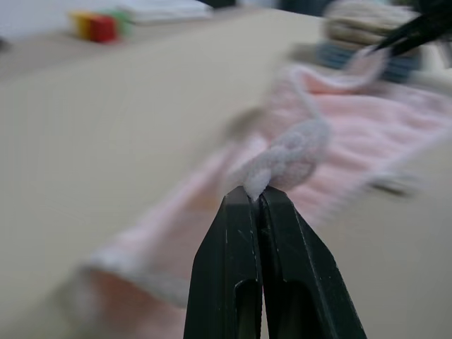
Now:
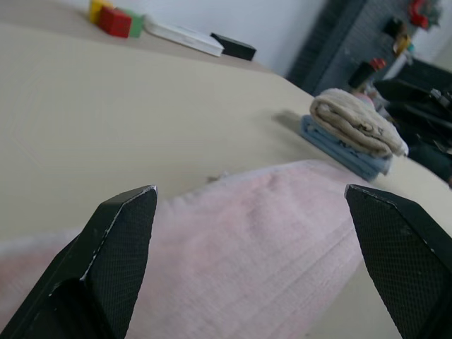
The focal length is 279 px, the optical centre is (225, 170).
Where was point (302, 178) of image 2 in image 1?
[345, 109]
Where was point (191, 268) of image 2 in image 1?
hidden
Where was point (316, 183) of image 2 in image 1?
[361, 109]
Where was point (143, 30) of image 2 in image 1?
[127, 23]
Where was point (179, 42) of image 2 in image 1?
[163, 20]
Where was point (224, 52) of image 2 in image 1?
[208, 9]
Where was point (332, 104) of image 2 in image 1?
[345, 20]
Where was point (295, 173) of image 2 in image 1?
[337, 107]
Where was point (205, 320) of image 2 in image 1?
hidden
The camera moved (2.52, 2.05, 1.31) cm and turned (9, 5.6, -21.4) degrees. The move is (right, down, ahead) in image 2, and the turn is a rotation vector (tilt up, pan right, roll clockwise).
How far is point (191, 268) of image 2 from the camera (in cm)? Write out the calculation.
Same point in image 1: hidden, so can't triangulate
Estimated depth ≈ 16.8 cm
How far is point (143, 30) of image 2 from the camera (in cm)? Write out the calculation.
Same point in image 1: (127, 23)
Lens distortion: small
Corrected for the turn = (127, 23) rotated by (-9, -5.6, 21.4) degrees = (155, 42)
Disparity in x = 155 − 143 = 12 px
Pixels from centre = 155 − 225 = -70 px
Depth = (focal length × move right − pixels from centre × move ahead) / disparity = (279 × 2.52 − (-70) × 1.31) / 12 = (703.08 − (-91.7)) / 12 = 794.78 / 12 = 66.2 cm
